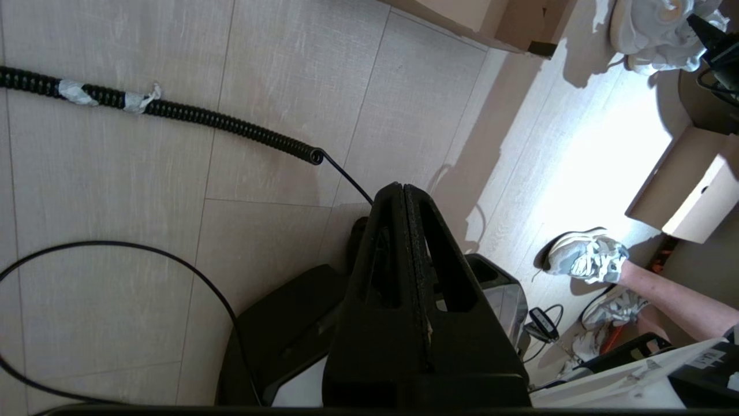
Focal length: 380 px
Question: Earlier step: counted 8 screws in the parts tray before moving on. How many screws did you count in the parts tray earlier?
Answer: I counted 8 screws in the parts tray.

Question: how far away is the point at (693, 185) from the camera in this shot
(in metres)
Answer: 0.982 m

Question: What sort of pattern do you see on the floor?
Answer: It has a light wood-grain look, with thin lines between the planks.

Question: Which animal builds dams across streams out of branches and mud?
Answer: Beavers build dams out of branches and mud.

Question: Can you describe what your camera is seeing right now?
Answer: I see a pale plank floor with my black gripper over it, dark cables, open cardboard boxes, and someone's leg and sneakers off to the right.

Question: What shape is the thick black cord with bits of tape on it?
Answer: It is coiled in a tight spiral, like an old telephone cord.

